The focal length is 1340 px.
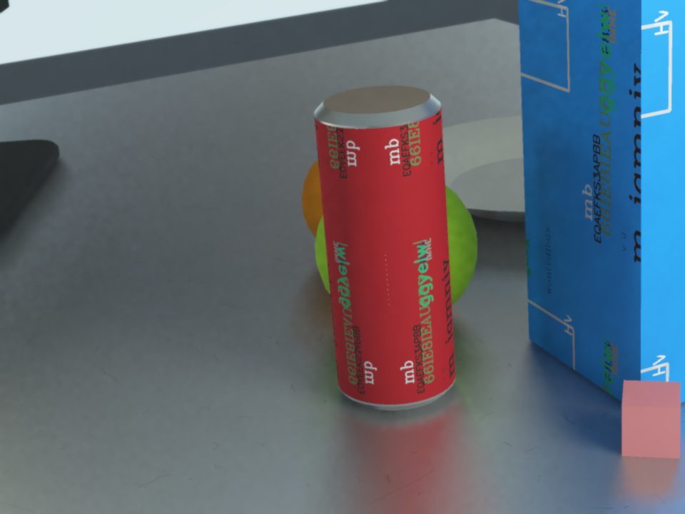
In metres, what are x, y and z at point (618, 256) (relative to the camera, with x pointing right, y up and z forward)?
(0.114, 0.000, 0.553)

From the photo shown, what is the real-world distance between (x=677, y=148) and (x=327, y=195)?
14.3 cm

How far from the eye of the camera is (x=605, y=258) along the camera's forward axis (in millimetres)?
563

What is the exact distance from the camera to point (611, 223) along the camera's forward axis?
55.3 cm

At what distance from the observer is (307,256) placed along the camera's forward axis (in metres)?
0.770

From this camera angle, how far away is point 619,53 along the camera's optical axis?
1.712 feet

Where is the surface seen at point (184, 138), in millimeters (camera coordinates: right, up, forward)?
(-121, 90, 1024)

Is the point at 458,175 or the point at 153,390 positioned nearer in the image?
the point at 153,390

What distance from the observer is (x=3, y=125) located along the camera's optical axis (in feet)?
3.631

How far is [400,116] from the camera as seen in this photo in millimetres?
539

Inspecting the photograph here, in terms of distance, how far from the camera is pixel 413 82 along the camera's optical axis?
113.2cm

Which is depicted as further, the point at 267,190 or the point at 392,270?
the point at 267,190

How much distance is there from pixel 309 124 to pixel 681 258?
1.719 feet

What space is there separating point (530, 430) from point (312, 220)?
223mm

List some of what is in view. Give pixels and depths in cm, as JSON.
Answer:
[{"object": "block", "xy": [651, 419], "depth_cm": 52.7}]

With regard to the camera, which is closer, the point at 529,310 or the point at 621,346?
the point at 621,346

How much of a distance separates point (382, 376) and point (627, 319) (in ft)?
0.348

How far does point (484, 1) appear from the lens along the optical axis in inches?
211.73
